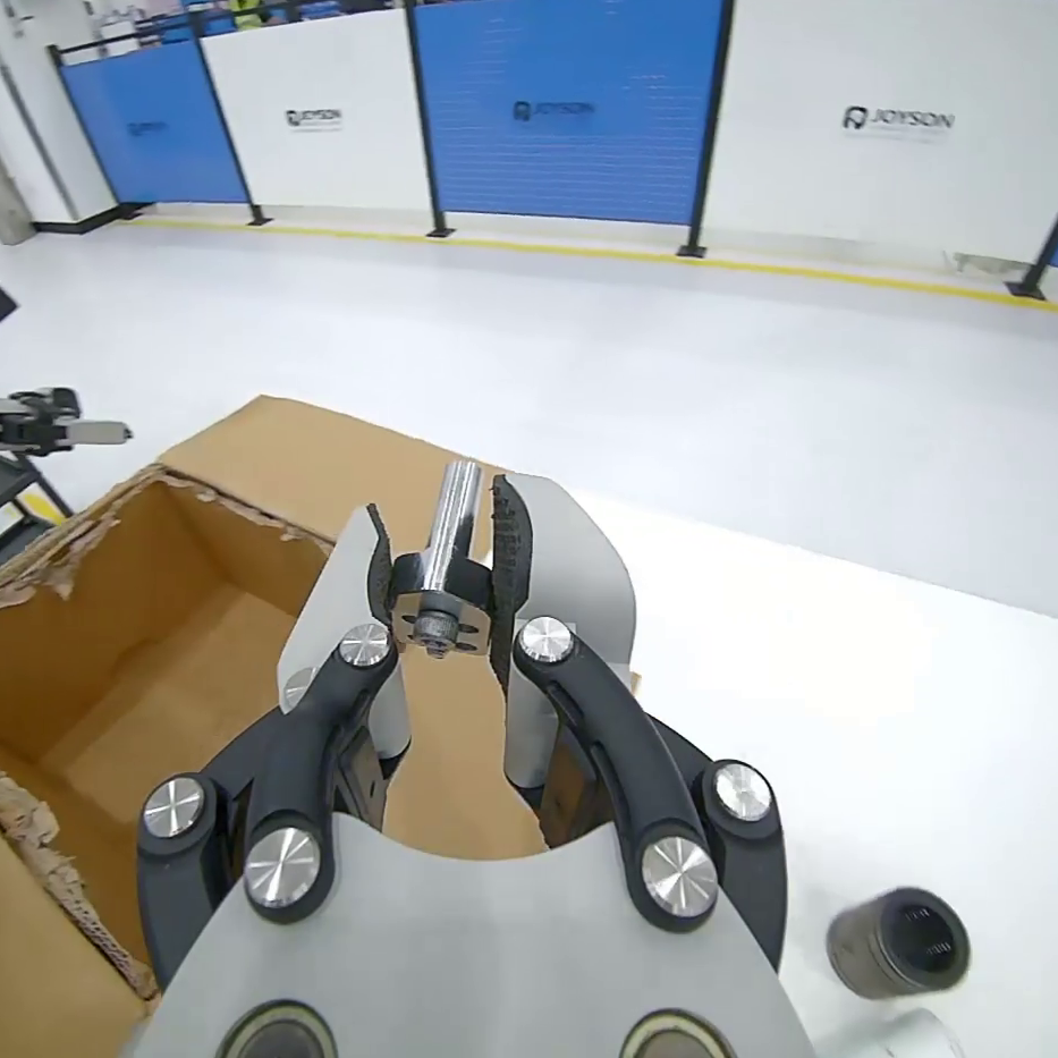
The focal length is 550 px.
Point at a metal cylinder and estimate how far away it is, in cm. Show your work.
Position in the image: (903, 942)
Opposite edges: (890, 891), (905, 994)
Span in pixels = sqrt((905 - 890)^2 + (994 - 891)^2) = 104 px
True span: about 5.1 cm
Distance = focal length * true span / span in pixels = 550 * 5.1 / 104 = 27.0 cm
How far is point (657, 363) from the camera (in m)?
2.028
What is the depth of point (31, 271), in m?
3.290
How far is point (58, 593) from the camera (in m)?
0.414
